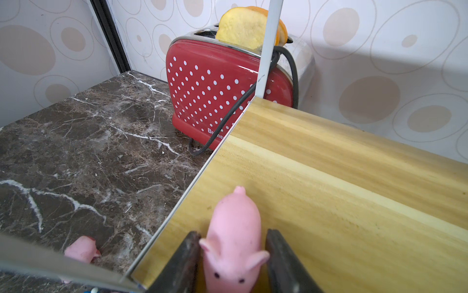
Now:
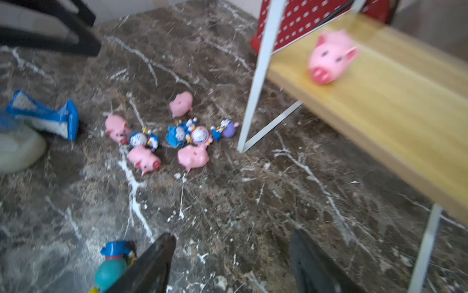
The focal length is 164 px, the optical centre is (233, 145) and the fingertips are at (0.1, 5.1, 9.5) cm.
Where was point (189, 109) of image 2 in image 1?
[93, 257]
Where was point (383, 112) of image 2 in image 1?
out of view
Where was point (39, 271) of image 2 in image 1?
out of view
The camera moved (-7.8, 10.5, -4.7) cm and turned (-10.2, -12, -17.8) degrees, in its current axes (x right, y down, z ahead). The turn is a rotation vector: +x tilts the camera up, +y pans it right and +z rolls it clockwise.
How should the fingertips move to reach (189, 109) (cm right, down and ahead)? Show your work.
In image 1: (93, 257)
Lens distortion: small, but non-square pixels can throw off triangulation
Depth ≈ 32.0 cm
Right of the camera ≈ -8.6 cm
Down from the camera ≈ -6.5 cm
Offset = (right, down, depth) - fingertips = (-8.6, -6.5, 32.0) - (0.1, 5.1, 9.5) = (-8.7, -11.6, 22.5) cm
Would the fingertips close on that exact spot? no
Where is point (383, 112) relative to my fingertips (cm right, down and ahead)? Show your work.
In image 1: out of view, so can't triangulate
Depth ≈ 13.3 cm
Right of the camera ≈ 12.2 cm
Down from the camera ≈ -2.5 cm
Offset = (right, down, depth) - fingertips = (12.2, -2.5, 13.3) - (0.1, 5.1, 9.5) = (12.1, -7.6, 3.8) cm
Would the fingertips close on that exact spot? no
